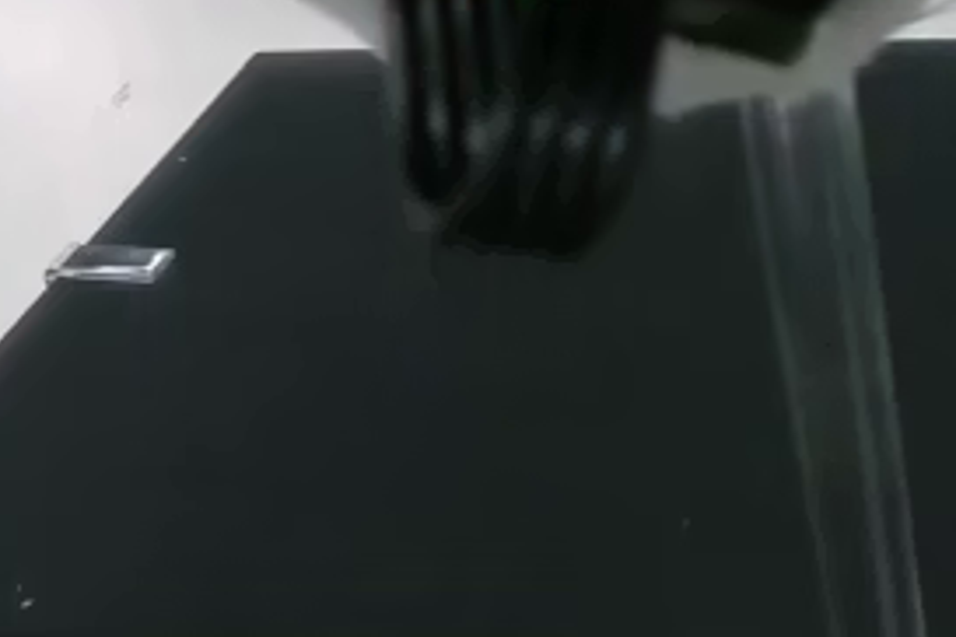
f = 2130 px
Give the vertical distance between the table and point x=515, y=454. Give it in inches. About 0.0 inches.
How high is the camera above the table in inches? About 14.9 inches.
